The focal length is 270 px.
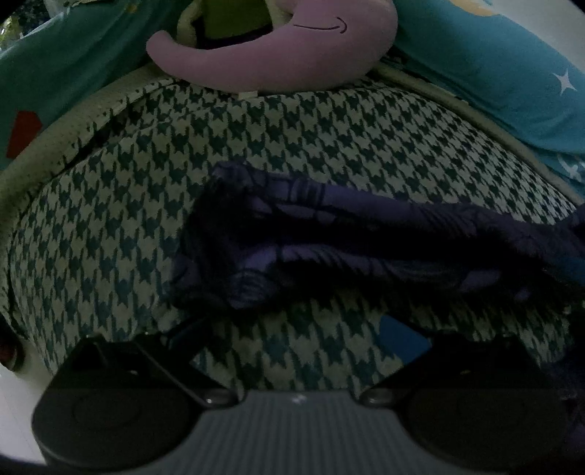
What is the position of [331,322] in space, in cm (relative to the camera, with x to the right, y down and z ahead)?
(1.9, 4.2, 15.8)

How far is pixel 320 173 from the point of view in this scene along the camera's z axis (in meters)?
0.214

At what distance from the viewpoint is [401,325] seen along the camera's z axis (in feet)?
0.348

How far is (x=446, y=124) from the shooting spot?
263mm

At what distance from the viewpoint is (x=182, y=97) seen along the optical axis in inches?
9.57

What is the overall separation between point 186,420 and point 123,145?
22.6 cm

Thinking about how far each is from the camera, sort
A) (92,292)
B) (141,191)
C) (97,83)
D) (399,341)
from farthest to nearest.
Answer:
(97,83)
(141,191)
(92,292)
(399,341)

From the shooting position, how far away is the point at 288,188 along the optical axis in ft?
0.526

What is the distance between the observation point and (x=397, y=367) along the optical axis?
0.146 meters

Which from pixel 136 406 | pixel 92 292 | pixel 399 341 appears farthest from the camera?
pixel 92 292

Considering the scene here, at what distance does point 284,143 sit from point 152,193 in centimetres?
11.8

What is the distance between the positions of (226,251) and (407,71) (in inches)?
14.01

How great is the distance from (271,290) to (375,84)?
0.295 meters

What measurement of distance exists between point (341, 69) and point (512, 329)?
281mm

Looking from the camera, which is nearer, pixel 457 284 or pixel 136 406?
pixel 136 406

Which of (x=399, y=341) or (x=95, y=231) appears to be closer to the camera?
(x=399, y=341)

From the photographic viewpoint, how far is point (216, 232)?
15.4cm

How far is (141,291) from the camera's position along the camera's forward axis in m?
0.152

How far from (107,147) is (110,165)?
0.021 metres

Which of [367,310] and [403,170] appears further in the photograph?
[403,170]

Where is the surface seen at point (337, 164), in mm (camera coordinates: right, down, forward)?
(32, -72, 220)

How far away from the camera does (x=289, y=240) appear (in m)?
0.157

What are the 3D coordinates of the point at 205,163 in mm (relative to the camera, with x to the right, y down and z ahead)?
(-76, -71, 206)
